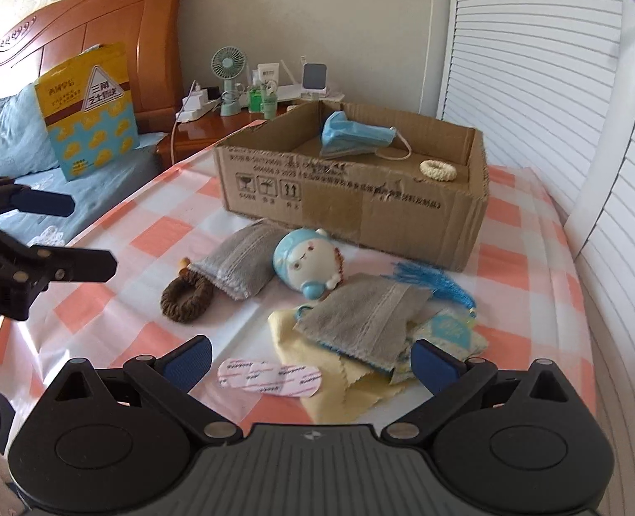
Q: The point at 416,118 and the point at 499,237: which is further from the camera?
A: The point at 416,118
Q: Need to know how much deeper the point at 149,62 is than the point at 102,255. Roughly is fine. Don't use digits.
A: Fifty-five centimetres
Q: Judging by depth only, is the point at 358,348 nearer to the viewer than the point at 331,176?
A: Yes
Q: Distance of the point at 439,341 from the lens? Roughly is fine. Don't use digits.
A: Eighteen centimetres
